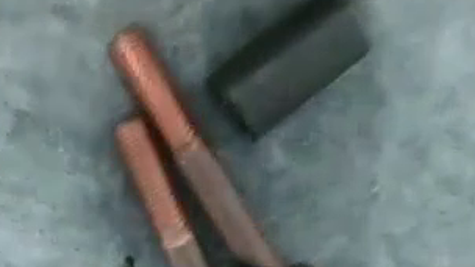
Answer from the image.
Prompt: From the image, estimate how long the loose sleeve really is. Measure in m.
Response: 0.033

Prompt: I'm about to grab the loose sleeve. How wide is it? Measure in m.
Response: 0.017

